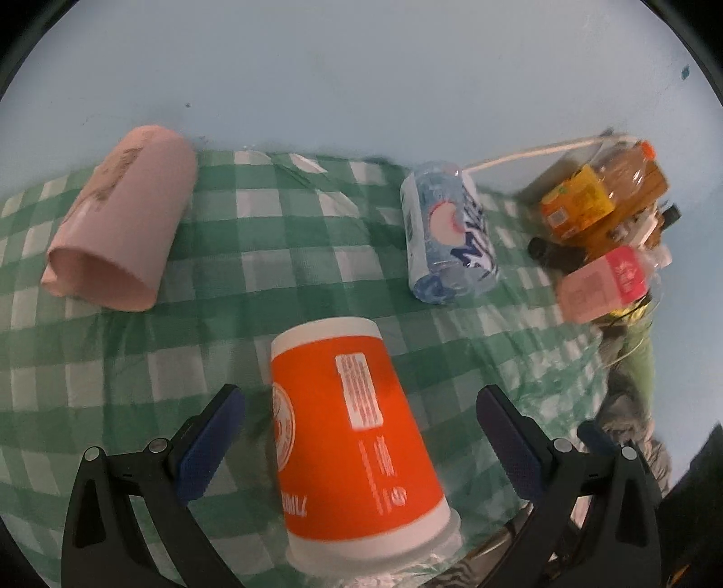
The distance from the camera to the surface at (x=453, y=323) is 23 cm.
The distance of the surface at (x=138, y=250) from the surface at (x=252, y=440) is about 12 cm.
The surface at (x=302, y=314) has a depth from the camera of 18 cm.
For the surface at (x=252, y=440) versus the surface at (x=286, y=397), the deeper object is the surface at (x=252, y=440).
Relative to the camera, the surface at (x=493, y=459) sits at a depth of 20 cm.
The surface at (x=493, y=459) and the surface at (x=286, y=397) sit about 20 cm from each other.
As the crow flies, the surface at (x=302, y=314) to the surface at (x=453, y=323) is 13 cm.
